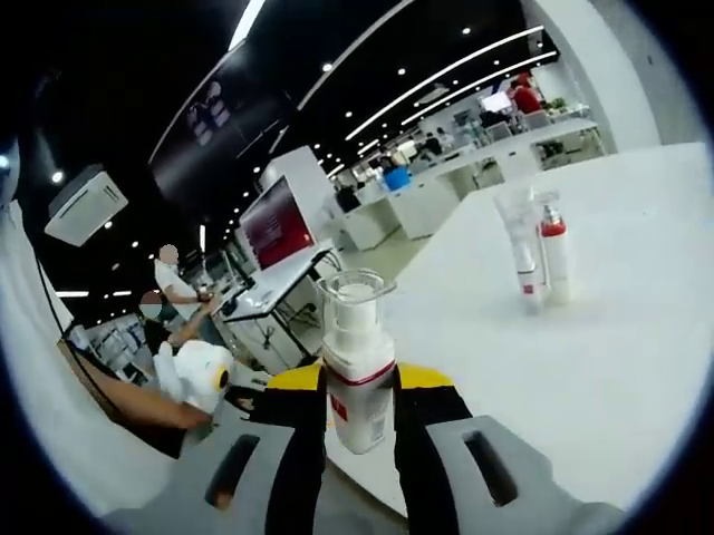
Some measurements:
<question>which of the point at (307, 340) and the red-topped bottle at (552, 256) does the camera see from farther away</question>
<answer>The point at (307, 340).</answer>
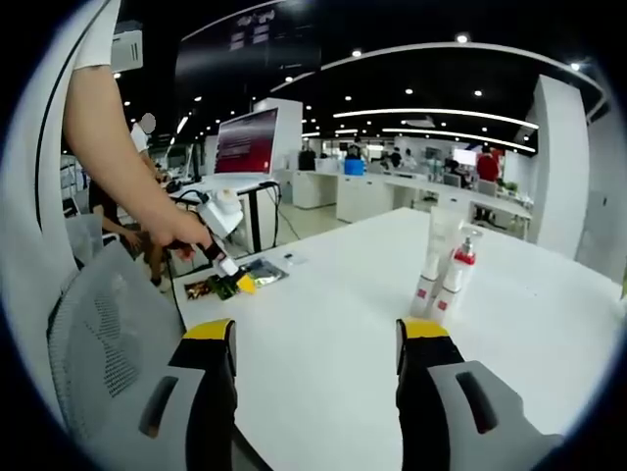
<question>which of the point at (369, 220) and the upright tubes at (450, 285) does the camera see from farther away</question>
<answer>The point at (369, 220).</answer>
